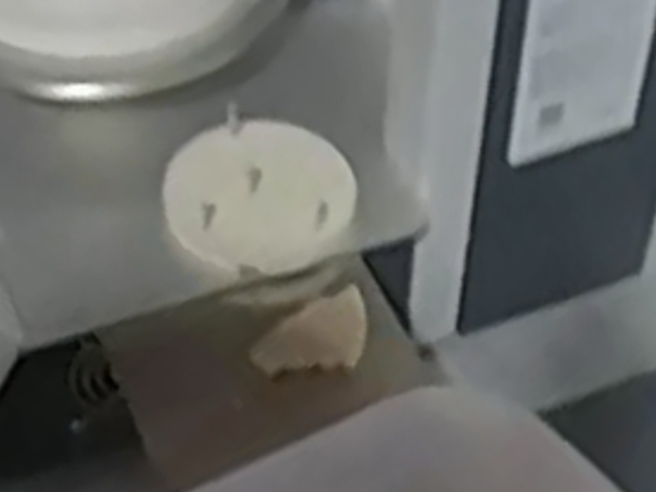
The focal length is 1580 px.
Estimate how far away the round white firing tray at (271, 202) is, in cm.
65.6
